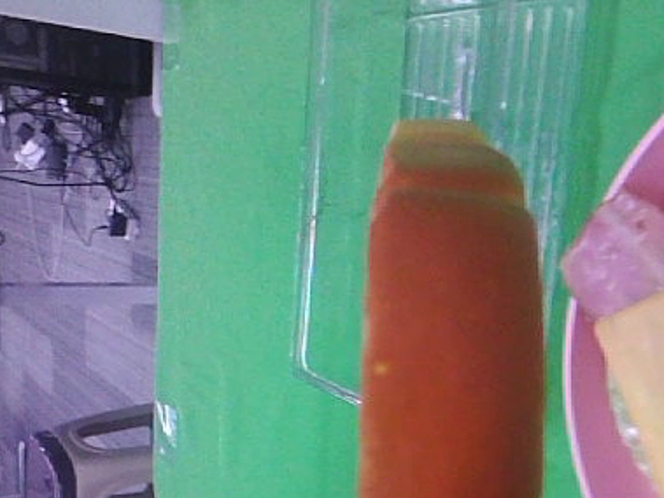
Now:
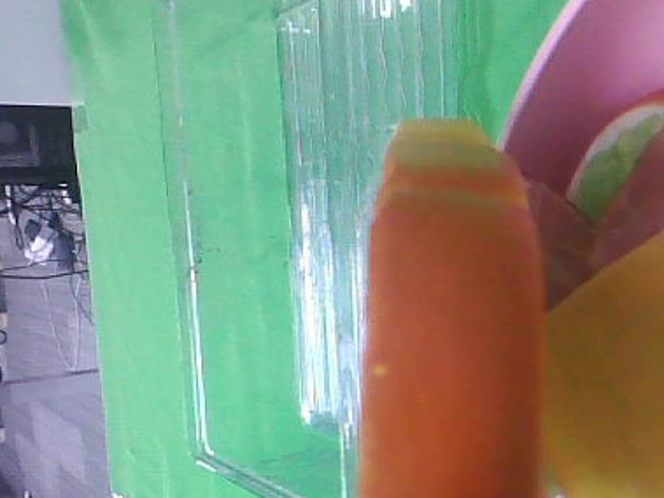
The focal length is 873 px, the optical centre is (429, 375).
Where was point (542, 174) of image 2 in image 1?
[651, 197]
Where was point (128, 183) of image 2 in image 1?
[220, 126]
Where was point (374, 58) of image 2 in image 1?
[498, 71]
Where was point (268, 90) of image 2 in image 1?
[389, 75]
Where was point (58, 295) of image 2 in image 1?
[44, 203]
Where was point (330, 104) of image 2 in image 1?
[449, 99]
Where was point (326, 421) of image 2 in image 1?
hidden
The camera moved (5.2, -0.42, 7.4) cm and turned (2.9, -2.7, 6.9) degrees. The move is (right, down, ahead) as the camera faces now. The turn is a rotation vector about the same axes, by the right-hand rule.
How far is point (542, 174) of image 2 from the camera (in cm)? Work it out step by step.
In image 1: (651, 197)
Lens distortion: small
Corrected for the turn = (651, 197) rotated by (-2.9, 2.7, -6.9) degrees = (672, 213)
Disparity in x = 672 − 542 = 130 px
Pixels from centre = 672 − 429 = 243 px
Depth = (focal length × move right − pixels from centre × move ahead) / disparity = (873 × 5.2 − 243 × 7.4) / 130 = (4539.6 − 1798.2) / 130 = 2741.4 / 130 = 21.1 cm
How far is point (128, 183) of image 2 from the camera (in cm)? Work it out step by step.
In image 1: (220, 126)
Lens distortion: small
Corrected for the turn = (220, 126) rotated by (-2.9, 2.7, -6.9) degrees = (240, 199)
Disparity in x = 240 − 128 = 112 px
Pixels from centre = 240 − 429 = -189 px
Depth = (focal length × move right − pixels from centre × move ahead) / disparity = (873 × 5.2 − (-189) × 7.4) / 112 = (4539.6 − (-1398.6)) / 112 = 5938.2 / 112 = 53.0 cm
